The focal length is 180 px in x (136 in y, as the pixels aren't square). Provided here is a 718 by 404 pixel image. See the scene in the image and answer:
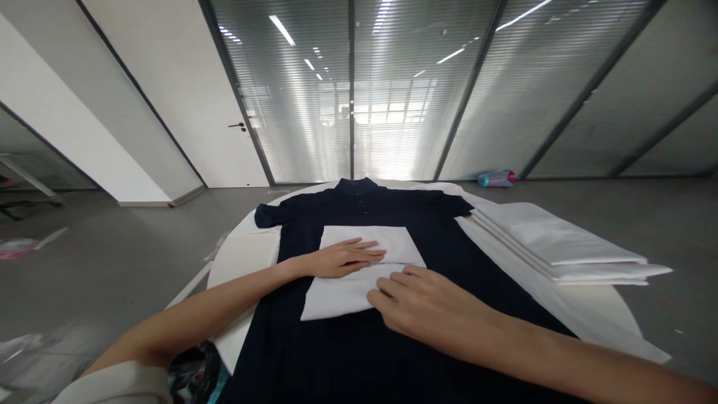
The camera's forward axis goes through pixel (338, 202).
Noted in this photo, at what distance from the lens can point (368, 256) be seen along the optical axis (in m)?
0.344

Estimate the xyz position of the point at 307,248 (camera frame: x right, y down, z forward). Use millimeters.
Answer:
(-72, 140, 411)

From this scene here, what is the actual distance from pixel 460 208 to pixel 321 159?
14.728 feet

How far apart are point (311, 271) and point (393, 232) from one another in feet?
0.722

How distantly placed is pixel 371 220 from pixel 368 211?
52 millimetres

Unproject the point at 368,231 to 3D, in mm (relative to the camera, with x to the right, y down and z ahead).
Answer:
(73, 93, 425)

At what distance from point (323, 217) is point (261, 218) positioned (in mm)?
190

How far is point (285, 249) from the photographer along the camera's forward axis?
1.346ft

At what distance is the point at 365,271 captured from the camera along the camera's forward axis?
32.1 cm

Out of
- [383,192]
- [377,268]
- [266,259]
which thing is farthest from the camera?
[383,192]

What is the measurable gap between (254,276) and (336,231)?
0.671 feet

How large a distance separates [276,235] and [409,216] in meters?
0.367

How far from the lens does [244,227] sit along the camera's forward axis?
506 millimetres

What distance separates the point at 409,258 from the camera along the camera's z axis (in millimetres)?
352

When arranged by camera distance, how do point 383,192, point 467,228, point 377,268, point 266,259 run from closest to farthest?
point 377,268, point 266,259, point 467,228, point 383,192

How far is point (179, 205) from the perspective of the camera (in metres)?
2.179

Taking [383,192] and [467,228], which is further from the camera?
[383,192]

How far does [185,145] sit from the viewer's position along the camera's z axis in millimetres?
2143

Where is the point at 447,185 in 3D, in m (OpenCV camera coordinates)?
(0.381, -0.076, 0.616)

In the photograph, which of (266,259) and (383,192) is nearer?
(266,259)

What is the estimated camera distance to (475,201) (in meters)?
0.572

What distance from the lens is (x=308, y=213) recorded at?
534 millimetres

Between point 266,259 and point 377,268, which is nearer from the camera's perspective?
point 377,268
